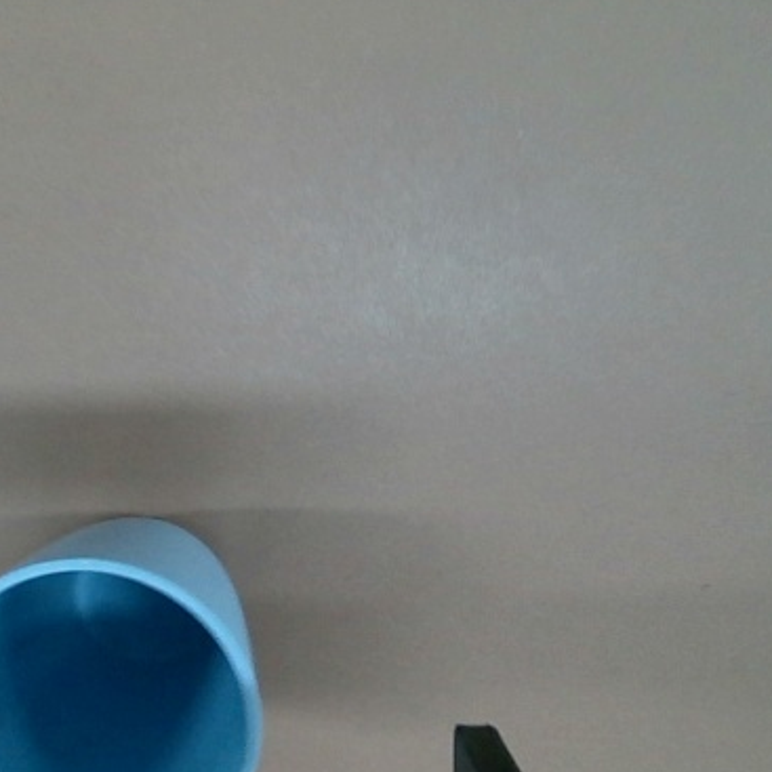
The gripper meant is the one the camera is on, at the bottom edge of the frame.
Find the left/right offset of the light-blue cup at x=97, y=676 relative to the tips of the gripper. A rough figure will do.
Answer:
The side offset from the fingertips to the light-blue cup at x=97, y=676 works out to 4 cm to the left.
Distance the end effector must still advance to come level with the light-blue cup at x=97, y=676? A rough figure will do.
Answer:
The axial distance from the jaws to the light-blue cup at x=97, y=676 is 10 cm.
